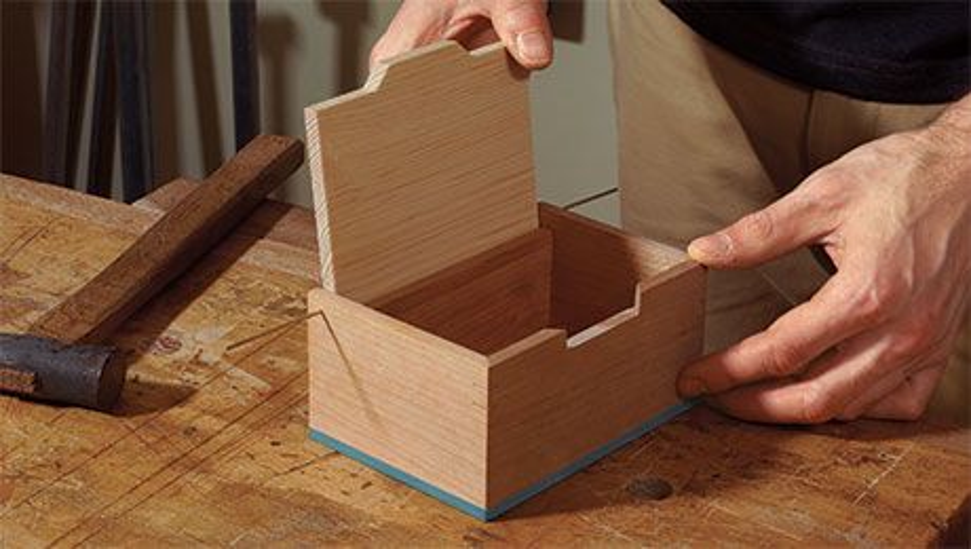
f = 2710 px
1. Guess how far the wooden box is from the lens. Use feet.
Around 4.5 ft.
2. With the gripper opened to 1.3 ft, will the wooden box fit between the fingers?
Yep.
